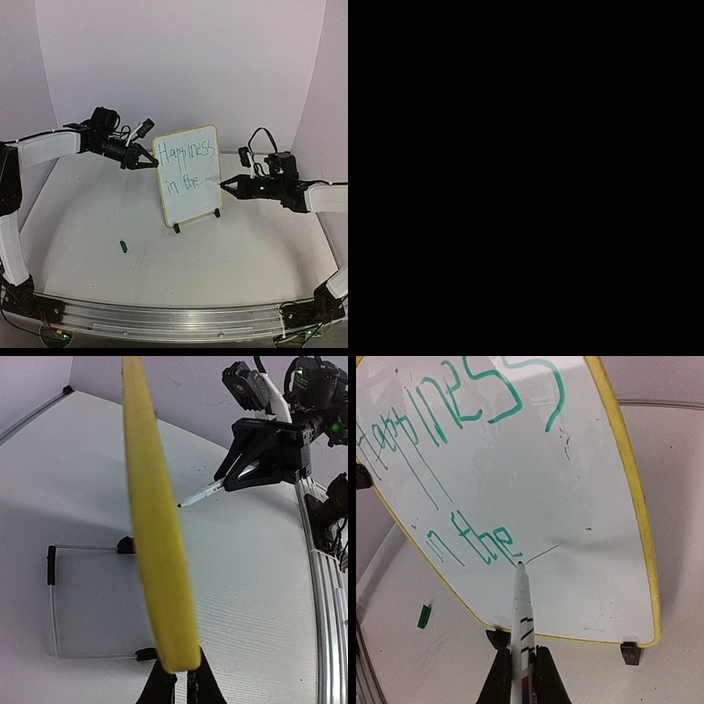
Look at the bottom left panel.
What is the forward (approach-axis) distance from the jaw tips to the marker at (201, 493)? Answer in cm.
17.3 centimetres.
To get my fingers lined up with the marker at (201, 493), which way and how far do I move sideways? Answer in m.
Right: 0.016 metres.
